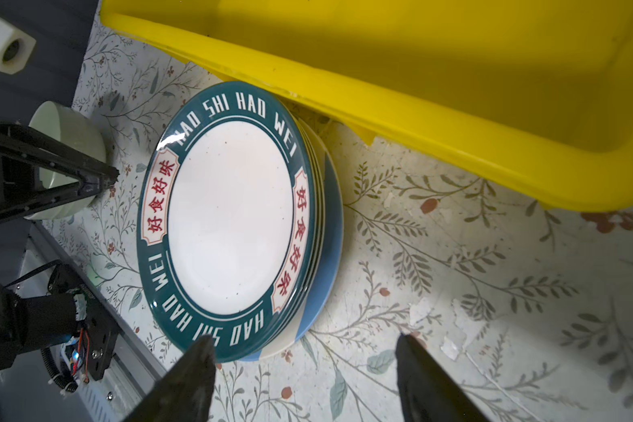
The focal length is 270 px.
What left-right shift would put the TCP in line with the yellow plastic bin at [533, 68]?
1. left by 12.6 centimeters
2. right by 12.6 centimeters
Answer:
2
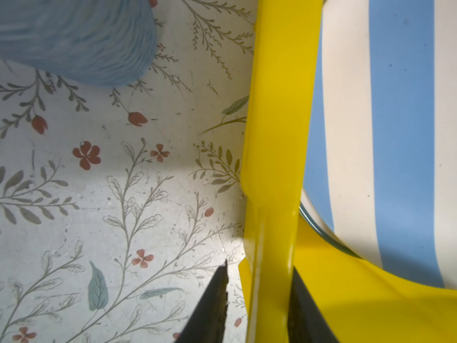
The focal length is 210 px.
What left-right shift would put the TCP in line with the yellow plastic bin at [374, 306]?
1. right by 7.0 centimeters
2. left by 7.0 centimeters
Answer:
1
